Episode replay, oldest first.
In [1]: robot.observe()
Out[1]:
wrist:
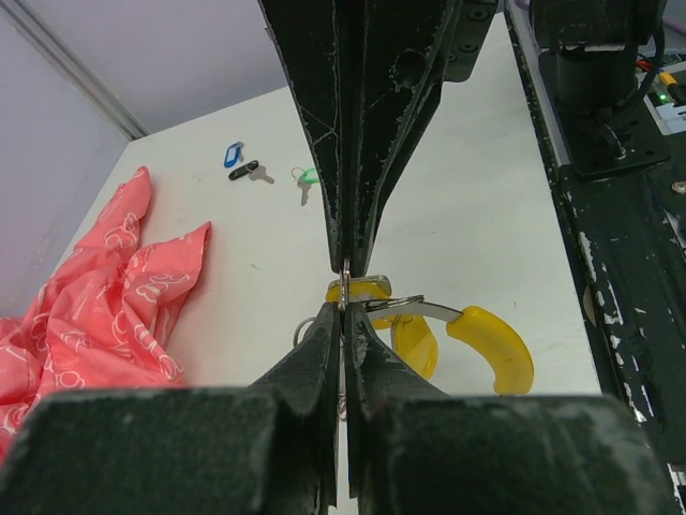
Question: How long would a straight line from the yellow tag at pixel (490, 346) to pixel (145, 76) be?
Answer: Just about 823 mm.

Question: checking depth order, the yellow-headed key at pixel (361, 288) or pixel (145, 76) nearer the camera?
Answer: the yellow-headed key at pixel (361, 288)

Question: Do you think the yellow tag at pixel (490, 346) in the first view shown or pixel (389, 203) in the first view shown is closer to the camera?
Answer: The nearer one is the yellow tag at pixel (490, 346) in the first view shown.

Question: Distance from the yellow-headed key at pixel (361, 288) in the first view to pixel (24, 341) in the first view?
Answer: It's about 424 mm.

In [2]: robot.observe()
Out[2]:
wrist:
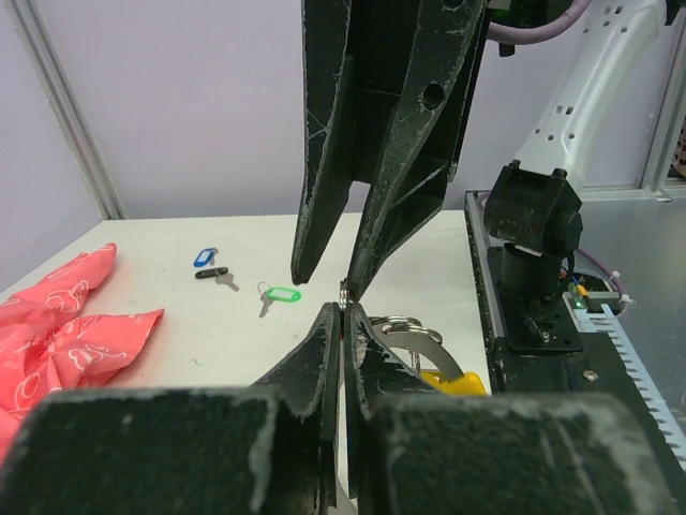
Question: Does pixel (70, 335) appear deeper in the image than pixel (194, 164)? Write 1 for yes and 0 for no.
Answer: 0

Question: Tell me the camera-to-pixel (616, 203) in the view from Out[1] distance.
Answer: Approximately 337 mm.

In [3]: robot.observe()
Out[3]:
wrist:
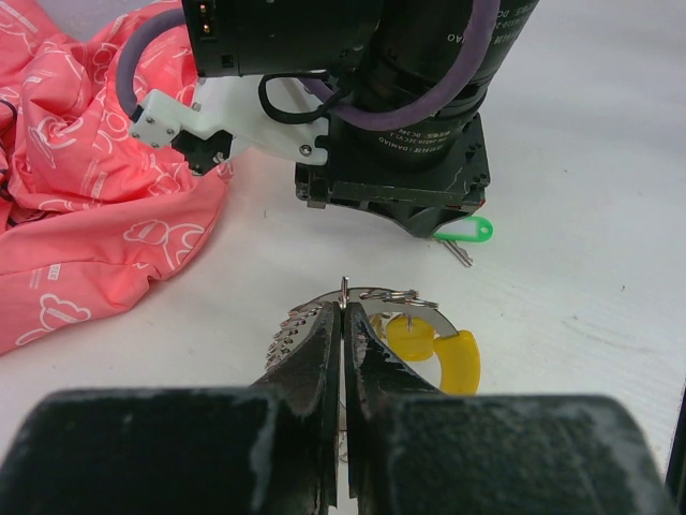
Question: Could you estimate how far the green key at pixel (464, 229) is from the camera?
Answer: Depth: 307 mm.

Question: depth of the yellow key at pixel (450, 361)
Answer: Estimated at 175 mm.

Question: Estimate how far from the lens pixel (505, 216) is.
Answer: Around 314 mm.

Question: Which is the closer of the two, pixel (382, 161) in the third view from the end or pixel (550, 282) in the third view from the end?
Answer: Pixel (382, 161) in the third view from the end, it seems.

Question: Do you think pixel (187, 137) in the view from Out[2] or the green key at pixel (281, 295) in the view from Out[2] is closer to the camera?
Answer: It looks like the green key at pixel (281, 295) in the view from Out[2] is nearer.

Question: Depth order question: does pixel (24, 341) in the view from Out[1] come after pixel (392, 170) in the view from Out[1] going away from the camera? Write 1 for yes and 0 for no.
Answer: 1

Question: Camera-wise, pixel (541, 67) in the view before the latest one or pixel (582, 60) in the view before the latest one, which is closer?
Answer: It looks like pixel (582, 60) in the view before the latest one is nearer.

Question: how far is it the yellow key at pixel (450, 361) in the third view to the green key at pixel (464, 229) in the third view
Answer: I'd say 153 mm.

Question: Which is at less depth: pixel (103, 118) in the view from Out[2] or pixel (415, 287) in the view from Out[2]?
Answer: Pixel (415, 287) in the view from Out[2] is nearer the lens.

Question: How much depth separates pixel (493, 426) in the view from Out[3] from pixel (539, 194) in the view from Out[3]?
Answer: Looks like 288 mm.

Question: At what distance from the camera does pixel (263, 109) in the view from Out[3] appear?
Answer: It's 190 mm away.

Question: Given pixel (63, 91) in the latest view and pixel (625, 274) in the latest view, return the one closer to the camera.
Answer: Pixel (625, 274) in the latest view is closer.

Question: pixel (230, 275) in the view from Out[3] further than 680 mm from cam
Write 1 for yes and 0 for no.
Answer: 0

